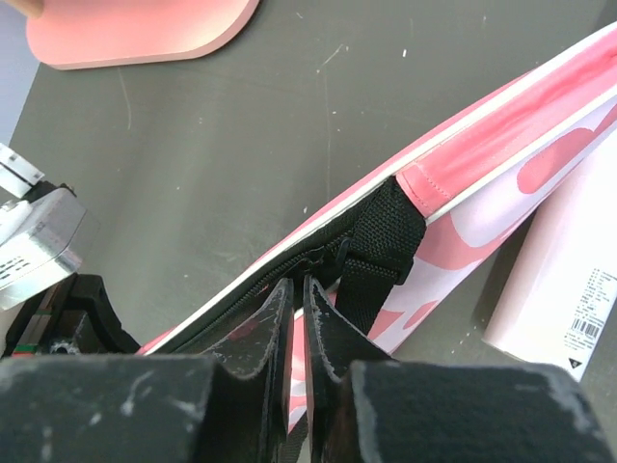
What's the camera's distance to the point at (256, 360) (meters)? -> 0.074 m.
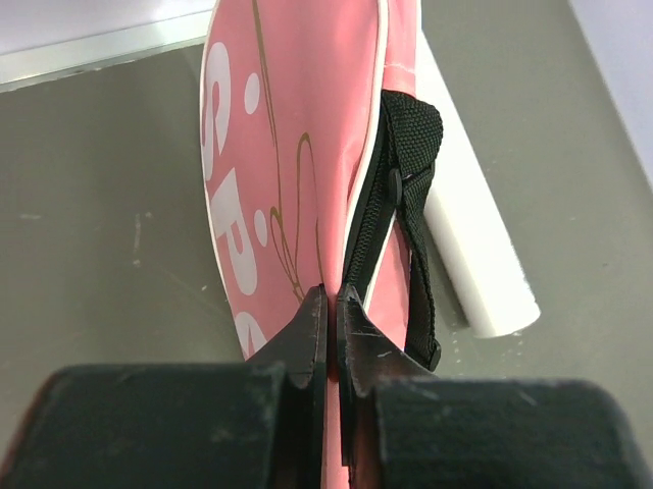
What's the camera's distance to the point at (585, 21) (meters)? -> 0.549 m.
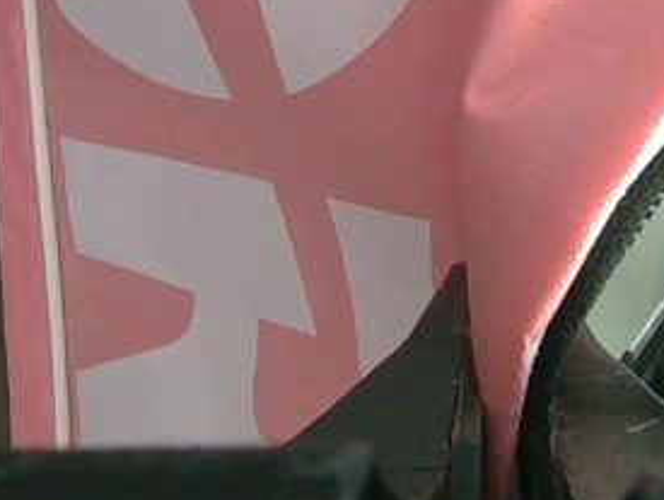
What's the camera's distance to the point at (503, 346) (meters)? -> 0.103 m.
